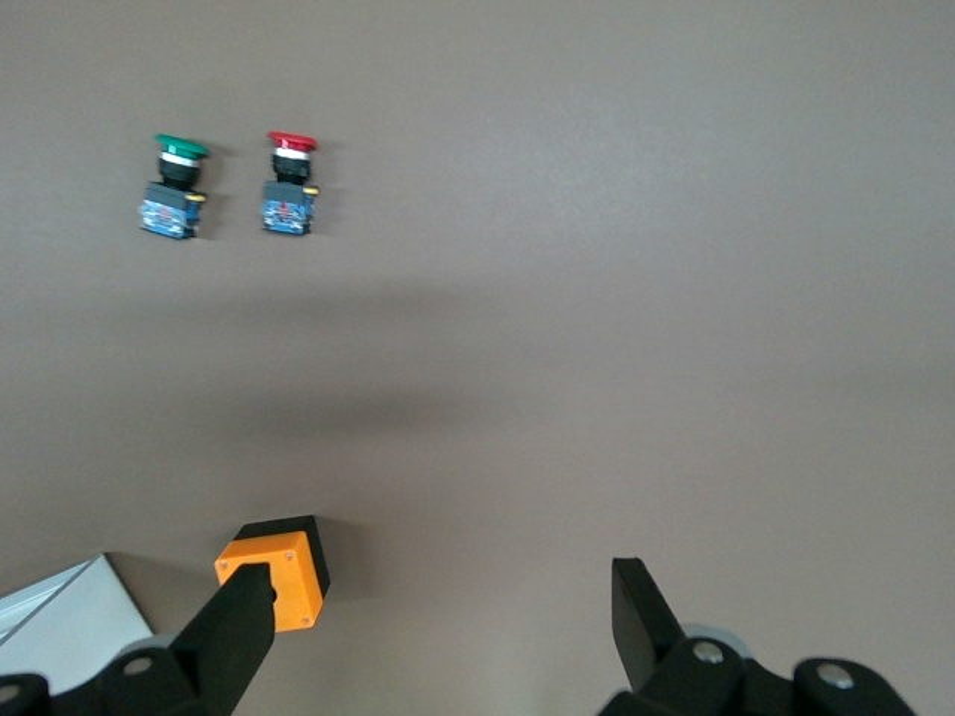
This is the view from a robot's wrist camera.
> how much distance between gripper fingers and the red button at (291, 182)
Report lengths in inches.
15.4 in
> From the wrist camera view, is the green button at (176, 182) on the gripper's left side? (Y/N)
Y
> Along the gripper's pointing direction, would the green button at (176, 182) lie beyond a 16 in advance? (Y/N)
N
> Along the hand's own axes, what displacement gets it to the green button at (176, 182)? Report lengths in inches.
left: 9.2 in, up: 6.6 in and forward: 12.8 in
